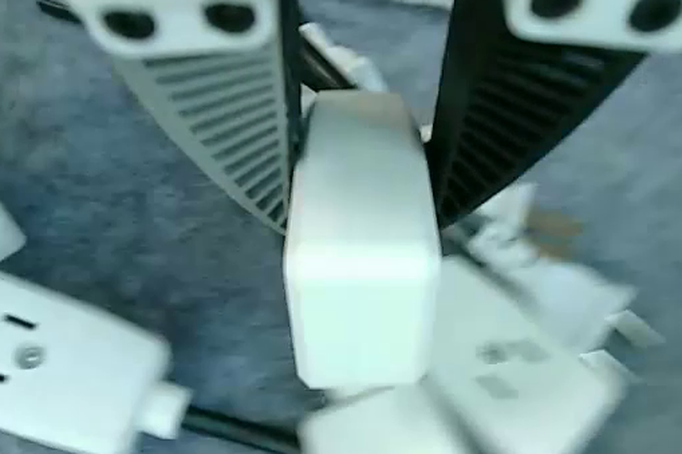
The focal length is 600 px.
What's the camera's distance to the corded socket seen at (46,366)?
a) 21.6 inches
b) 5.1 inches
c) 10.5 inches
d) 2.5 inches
b)
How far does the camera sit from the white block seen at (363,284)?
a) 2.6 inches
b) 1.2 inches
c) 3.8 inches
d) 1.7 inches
c)
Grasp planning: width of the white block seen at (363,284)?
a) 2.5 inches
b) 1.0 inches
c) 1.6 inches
b)
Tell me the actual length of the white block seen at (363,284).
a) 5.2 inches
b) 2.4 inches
b)
